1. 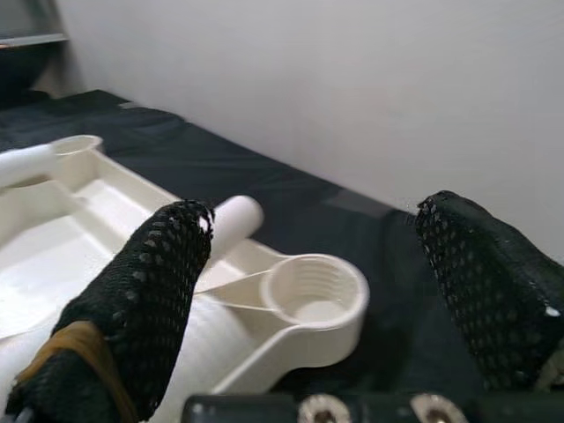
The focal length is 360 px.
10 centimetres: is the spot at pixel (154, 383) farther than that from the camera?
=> No.
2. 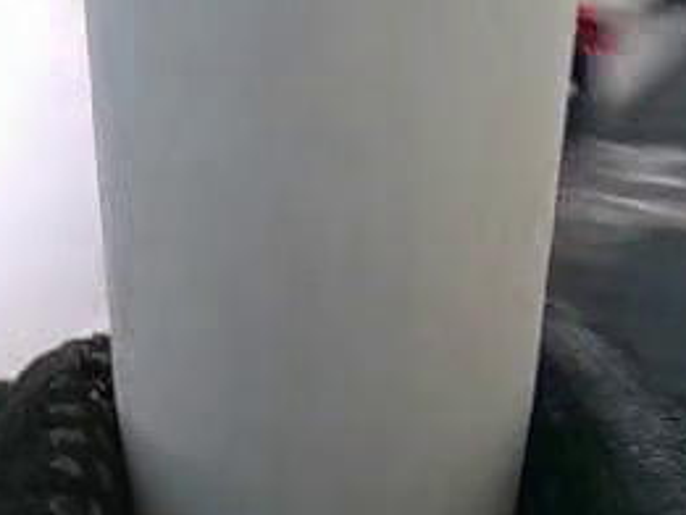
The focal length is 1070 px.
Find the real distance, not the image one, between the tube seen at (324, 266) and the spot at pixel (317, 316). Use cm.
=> 0.3
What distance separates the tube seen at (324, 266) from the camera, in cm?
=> 6.6
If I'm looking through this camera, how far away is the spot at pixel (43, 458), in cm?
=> 7.3
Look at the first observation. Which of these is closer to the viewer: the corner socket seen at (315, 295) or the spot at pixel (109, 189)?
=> corner socket seen at (315, 295)
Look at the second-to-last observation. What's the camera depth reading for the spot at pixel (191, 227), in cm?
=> 8.6
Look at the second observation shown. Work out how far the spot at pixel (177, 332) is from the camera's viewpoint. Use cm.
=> 7.0
